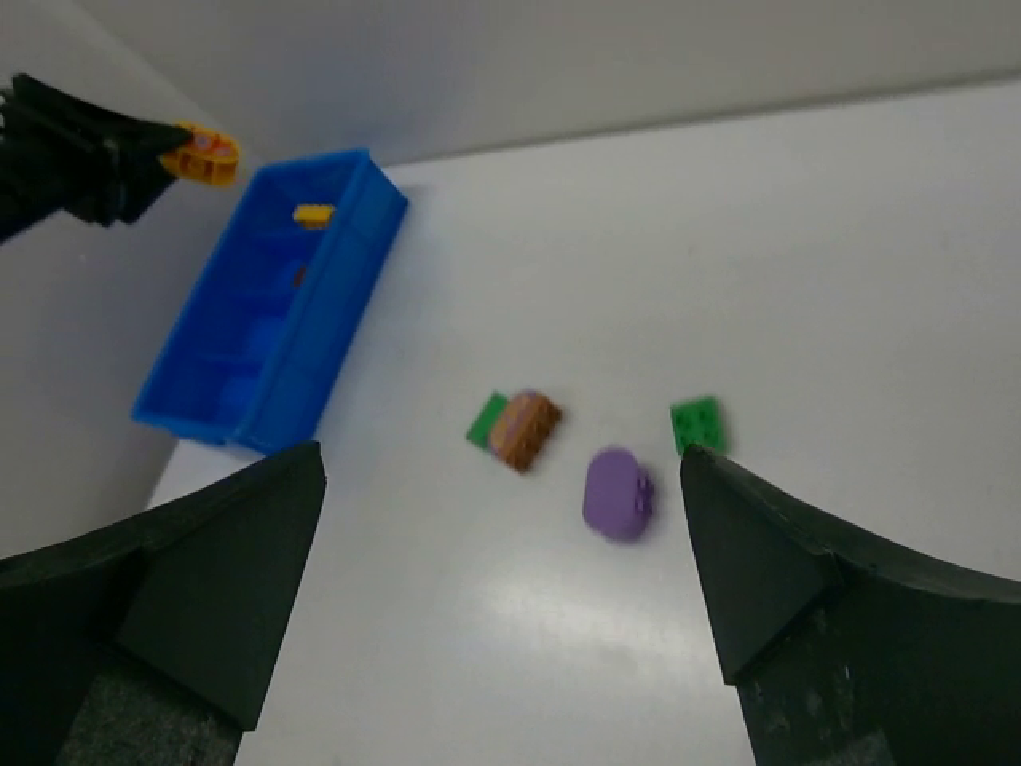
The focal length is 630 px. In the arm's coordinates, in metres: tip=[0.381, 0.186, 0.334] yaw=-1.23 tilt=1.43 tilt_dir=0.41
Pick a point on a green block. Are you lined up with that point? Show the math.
Green block: pixel (696, 418)
Spot straight below the gripper: (747, 641)
Gap right in the picture ≈ -0.007 m
Gap up in the picture ≈ 0.146 m
Picture right, in the arm's axes = (cos(yaw), sin(yaw)) = (cos(-1.23), sin(-1.23)) = (0.334, -0.942)
Picture up, in the arm's axes = (-sin(yaw), cos(yaw)) = (0.942, 0.334)
Move = gap right * picture right + gap up * picture up = -0.007 * (0.334, -0.942) + 0.146 * (0.942, 0.334) = (0.135, 0.055) m
Target = tip + move = (0.381, 0.186) + (0.135, 0.055) = (0.516, 0.241) m
Distance to move = sqrt(0.135^2 + 0.055^2) = 0.146 m
Lined up (within 0.02 m)? 0.146 >= 0.02, so no
